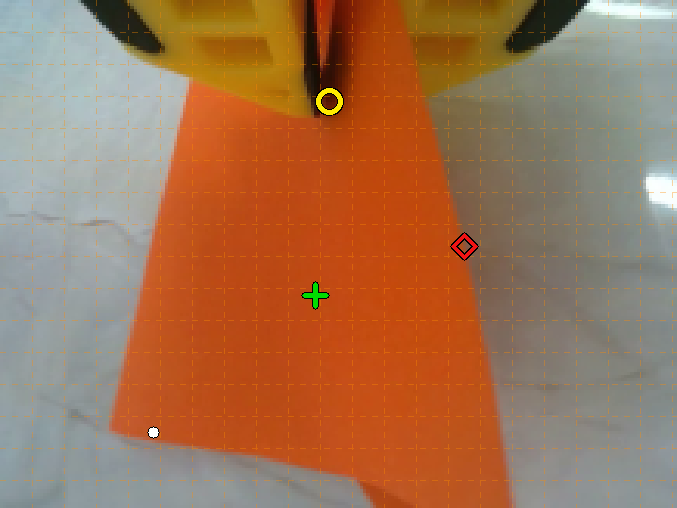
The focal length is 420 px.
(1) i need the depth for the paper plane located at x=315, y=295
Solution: 8.6cm
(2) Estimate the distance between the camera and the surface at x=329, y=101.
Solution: 9.1cm
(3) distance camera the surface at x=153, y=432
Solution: 9.2cm
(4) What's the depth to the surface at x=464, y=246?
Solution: 8.0cm
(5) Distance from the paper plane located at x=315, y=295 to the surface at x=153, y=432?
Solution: 4.8cm
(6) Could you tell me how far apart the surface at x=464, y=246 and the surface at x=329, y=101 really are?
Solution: 4.3cm
